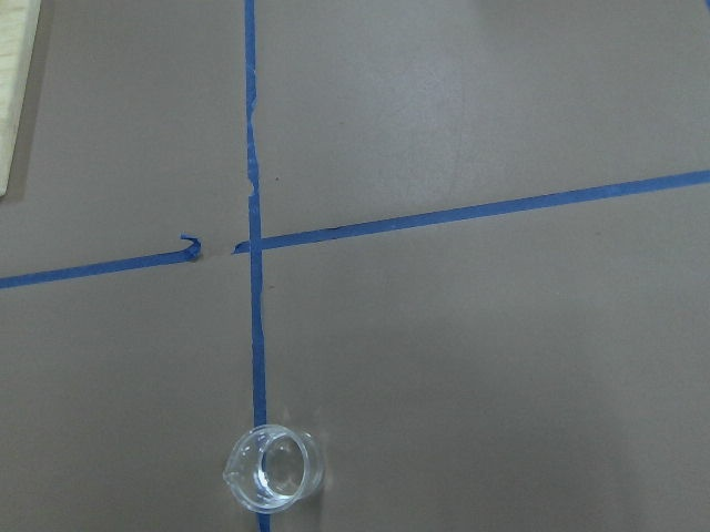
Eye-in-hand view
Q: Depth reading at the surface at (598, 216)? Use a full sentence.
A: From where the picture was taken, the surface at (598, 216) is about 38.6 centimetres away.
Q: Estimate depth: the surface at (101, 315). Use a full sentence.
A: The distance from the camera to the surface at (101, 315) is 42.1 centimetres.
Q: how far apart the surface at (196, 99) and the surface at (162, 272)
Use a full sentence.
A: The vector from the surface at (196, 99) to the surface at (162, 272) has a length of 16.9 centimetres.
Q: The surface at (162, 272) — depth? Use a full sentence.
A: Along the camera's viewing axis, the surface at (162, 272) is 42.5 centimetres out.
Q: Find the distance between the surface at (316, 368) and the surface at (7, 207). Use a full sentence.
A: The estimated distance from the surface at (7, 207) to the surface at (316, 368) is 33.1 centimetres.
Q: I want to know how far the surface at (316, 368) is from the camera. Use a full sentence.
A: The distance from the camera to the surface at (316, 368) is 38.1 centimetres.
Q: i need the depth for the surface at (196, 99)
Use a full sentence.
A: The distance between the lens and the surface at (196, 99) is 47.7 centimetres.
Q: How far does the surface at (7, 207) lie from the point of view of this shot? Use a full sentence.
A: The surface at (7, 207) appears at a camera distance of 47.0 centimetres.
